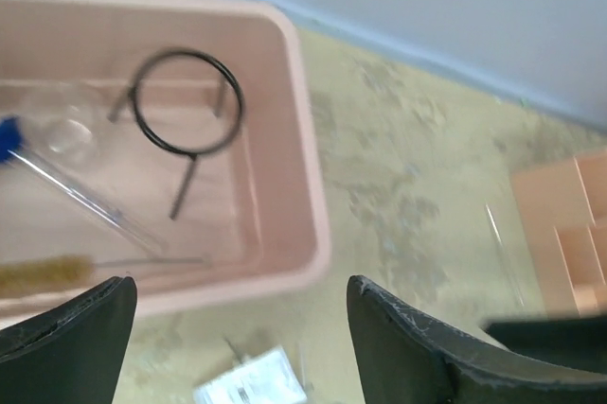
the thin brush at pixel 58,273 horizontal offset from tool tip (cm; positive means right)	-17.2
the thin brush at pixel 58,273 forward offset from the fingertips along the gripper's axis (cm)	12.3
